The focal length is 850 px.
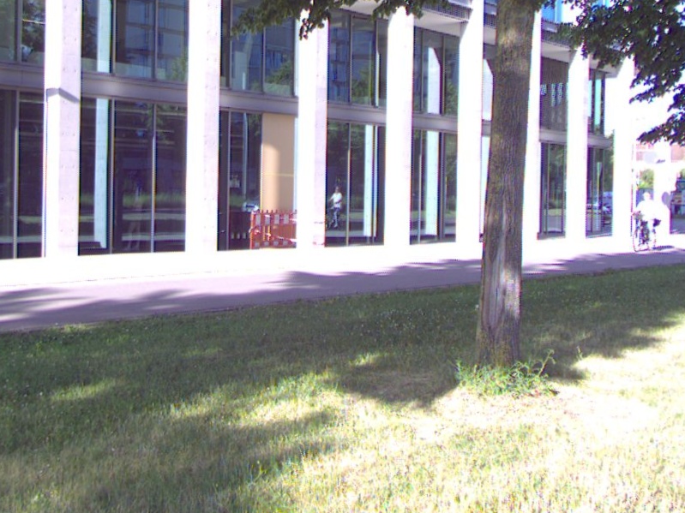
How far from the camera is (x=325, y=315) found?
10.1 meters

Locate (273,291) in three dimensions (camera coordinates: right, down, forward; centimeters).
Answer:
(-103, 49, 1240)

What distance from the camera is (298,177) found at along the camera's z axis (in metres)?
21.4

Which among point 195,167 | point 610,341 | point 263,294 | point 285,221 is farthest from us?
point 285,221

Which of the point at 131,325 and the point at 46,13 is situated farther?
the point at 46,13

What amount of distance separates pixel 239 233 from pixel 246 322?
13.4m

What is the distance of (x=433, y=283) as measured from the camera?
48.5 ft

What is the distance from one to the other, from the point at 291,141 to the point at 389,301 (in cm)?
1249

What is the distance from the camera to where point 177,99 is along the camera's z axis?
20.2 m

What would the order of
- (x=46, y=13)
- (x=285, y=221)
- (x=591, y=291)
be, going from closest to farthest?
(x=591, y=291) → (x=46, y=13) → (x=285, y=221)

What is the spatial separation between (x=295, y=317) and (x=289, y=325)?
690 mm

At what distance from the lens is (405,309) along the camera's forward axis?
10.6 meters

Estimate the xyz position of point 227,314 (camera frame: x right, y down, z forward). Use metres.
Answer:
(-1.37, 0.67, 10.11)

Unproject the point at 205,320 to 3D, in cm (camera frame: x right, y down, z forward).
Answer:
(-157, 71, 969)

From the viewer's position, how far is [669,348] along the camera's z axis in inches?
346

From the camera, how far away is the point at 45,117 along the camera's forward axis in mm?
15600

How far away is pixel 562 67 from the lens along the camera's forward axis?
117 ft

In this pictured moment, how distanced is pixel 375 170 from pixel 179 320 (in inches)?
793

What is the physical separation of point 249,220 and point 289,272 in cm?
825

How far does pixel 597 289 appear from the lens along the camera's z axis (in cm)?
1373

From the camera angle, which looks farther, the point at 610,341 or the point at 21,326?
the point at 610,341

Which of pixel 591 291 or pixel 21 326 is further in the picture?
pixel 591 291

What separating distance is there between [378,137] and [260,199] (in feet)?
17.7
